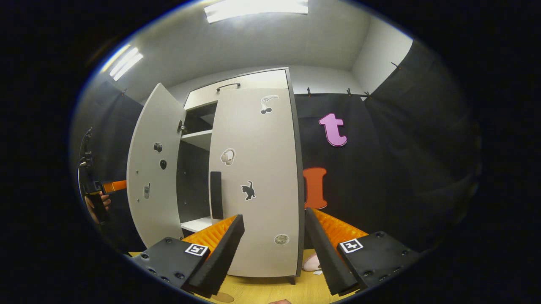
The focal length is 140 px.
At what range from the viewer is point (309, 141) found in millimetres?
930

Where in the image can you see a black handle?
(216, 194)

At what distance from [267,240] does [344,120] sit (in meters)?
1.017

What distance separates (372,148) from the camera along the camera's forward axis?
31.20 inches

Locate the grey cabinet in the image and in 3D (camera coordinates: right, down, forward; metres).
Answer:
[236,86], at (-0.156, -0.356, 0.534)

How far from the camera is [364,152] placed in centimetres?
81.1

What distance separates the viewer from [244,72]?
1802 millimetres

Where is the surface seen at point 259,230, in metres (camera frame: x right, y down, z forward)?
(-0.034, 0.256, 0.346)

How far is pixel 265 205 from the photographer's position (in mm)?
367

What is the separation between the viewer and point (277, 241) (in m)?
0.331

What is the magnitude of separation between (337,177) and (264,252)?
725 millimetres

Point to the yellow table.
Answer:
(270,291)

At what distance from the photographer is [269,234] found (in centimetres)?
34.0

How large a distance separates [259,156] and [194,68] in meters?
2.506

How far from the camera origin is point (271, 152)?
1.341 feet

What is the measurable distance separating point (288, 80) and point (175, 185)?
28.29 inches

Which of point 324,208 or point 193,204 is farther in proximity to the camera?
point 324,208

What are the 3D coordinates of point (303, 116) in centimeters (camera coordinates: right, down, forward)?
(24.9, -33.7, 98.7)

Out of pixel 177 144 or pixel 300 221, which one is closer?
pixel 300 221

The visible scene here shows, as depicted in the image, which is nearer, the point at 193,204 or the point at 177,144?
the point at 177,144
